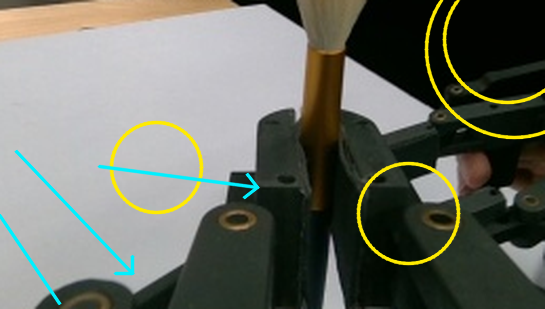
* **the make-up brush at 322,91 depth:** 90 mm
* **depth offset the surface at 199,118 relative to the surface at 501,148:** 176 mm
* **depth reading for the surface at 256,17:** 602 mm
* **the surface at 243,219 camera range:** 74 mm
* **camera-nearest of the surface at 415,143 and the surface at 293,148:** the surface at 293,148
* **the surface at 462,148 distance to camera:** 205 mm
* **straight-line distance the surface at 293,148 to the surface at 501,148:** 160 mm
